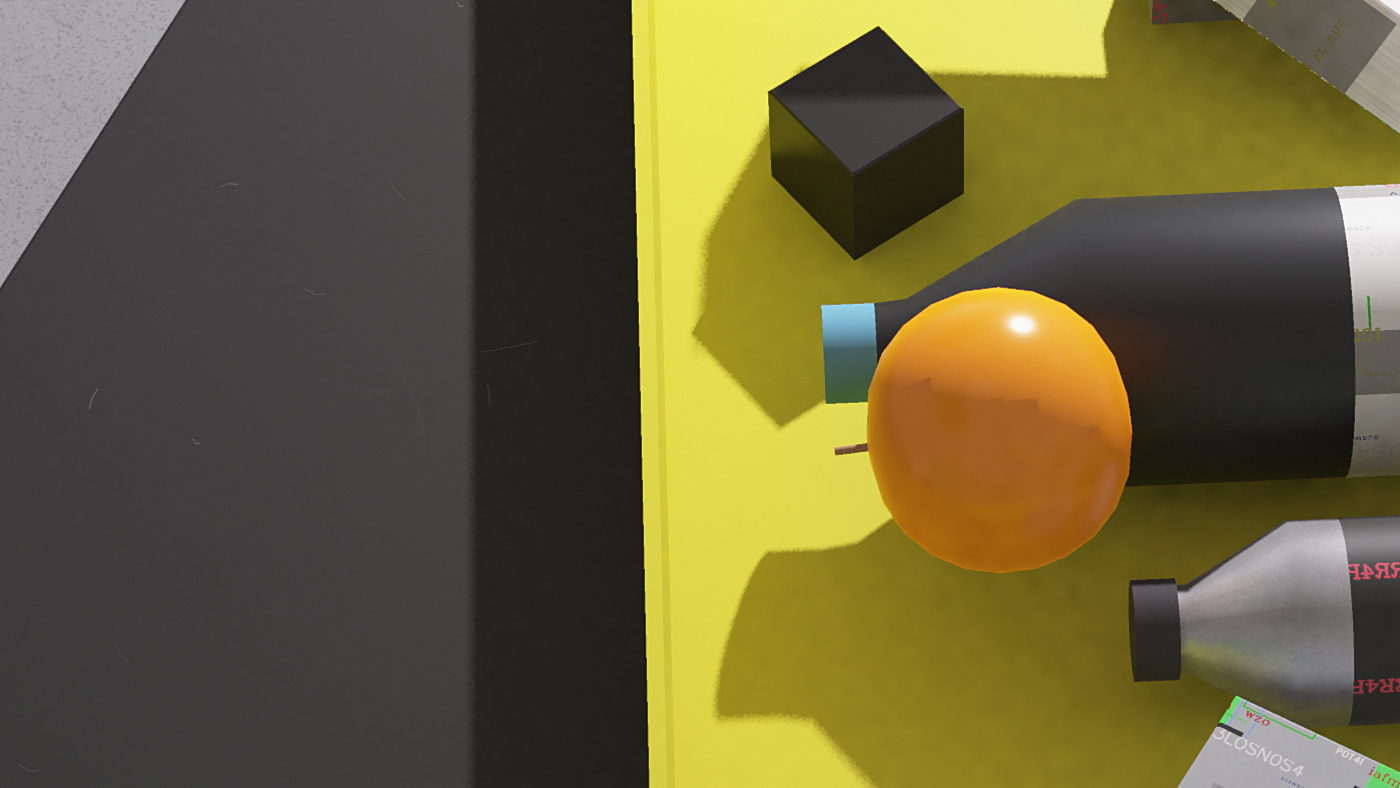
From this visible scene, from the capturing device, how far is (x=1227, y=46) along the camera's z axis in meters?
1.68

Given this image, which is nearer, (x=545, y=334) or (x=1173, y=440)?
(x=1173, y=440)

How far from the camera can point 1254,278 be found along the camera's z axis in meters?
1.51

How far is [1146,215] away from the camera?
1.53 meters

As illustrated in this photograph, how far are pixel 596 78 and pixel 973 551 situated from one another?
289mm

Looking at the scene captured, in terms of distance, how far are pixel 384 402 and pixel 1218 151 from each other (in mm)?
282

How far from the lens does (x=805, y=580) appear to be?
155.6 cm

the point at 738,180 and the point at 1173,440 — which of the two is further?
the point at 738,180

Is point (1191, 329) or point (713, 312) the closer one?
point (1191, 329)

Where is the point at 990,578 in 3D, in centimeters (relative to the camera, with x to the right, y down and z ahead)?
(8.8, 5.6, 155.4)

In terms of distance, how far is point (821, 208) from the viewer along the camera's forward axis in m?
1.63

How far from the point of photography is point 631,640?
155.0 centimetres

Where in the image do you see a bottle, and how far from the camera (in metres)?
(1206,325), 1.506 metres

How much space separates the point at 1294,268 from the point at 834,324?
13.9 centimetres

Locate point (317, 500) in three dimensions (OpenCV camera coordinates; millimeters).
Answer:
(-119, 33, 1585)

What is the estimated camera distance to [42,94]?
8.148ft

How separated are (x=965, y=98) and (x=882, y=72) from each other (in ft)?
0.19

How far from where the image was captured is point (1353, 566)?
147.8 centimetres
